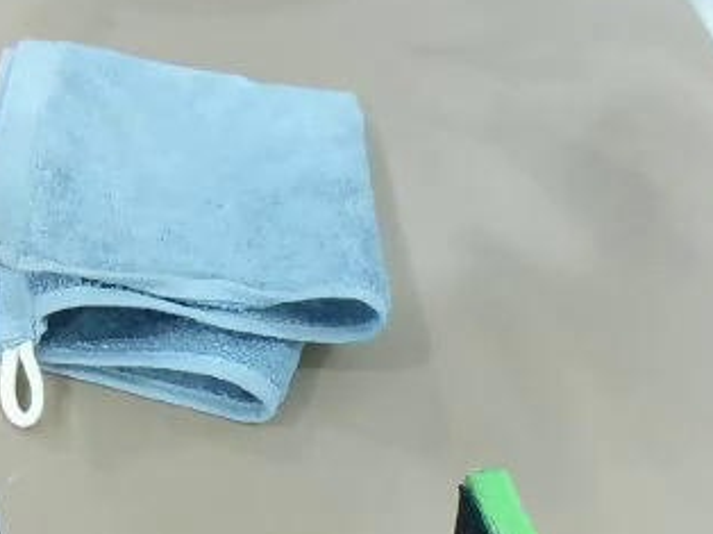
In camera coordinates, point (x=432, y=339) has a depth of 13.8 inches.
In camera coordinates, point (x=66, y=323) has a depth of 12.1 inches.
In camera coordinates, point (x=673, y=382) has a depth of 14.5 inches.
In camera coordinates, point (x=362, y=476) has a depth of 12.0 inches.
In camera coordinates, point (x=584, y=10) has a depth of 21.8 inches.
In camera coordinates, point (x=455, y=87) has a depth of 18.2 inches.
